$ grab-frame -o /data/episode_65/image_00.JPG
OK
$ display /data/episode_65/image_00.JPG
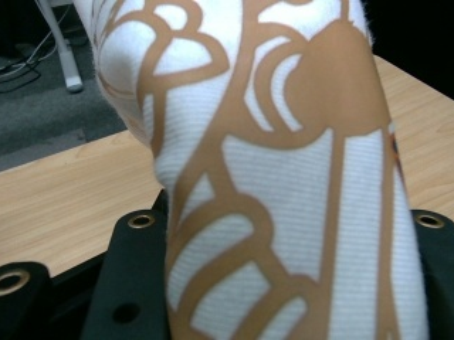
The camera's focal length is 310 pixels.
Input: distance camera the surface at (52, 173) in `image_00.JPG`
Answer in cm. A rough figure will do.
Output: 34 cm
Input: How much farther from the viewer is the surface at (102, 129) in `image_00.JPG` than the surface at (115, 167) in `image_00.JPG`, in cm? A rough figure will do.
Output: 101 cm
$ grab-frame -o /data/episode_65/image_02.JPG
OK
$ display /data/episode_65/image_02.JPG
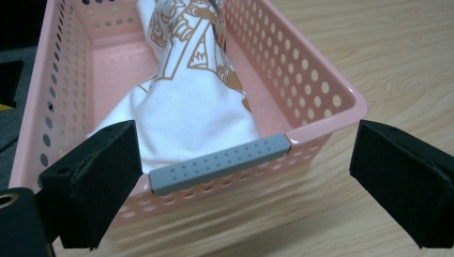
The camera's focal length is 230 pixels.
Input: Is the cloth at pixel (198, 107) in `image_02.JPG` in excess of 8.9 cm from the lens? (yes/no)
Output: yes
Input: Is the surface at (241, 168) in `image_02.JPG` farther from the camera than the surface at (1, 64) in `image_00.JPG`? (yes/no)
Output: no
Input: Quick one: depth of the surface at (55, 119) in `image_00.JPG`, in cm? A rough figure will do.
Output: 141 cm
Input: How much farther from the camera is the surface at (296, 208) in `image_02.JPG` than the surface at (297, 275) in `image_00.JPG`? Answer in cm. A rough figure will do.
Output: 14 cm
